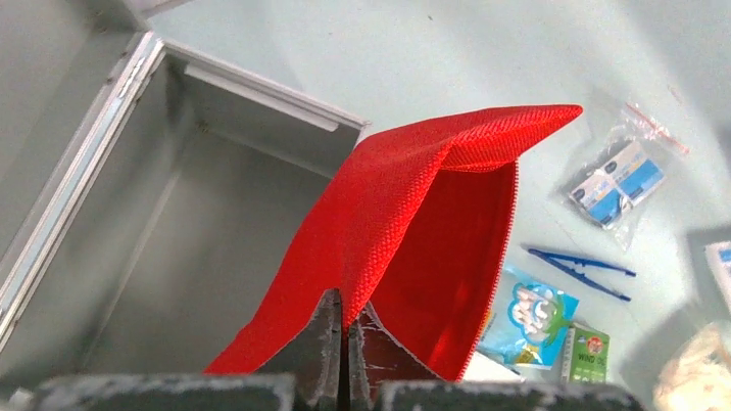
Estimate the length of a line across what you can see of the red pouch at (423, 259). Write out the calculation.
Real size ≈ 8.4 cm
Edges: (322, 193), (489, 303)
Size in pixels = √((489 − 322)² + (303 − 193)²) = 200 px
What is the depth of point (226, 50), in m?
0.433
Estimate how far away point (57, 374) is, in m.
0.330
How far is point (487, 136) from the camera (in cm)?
13.5
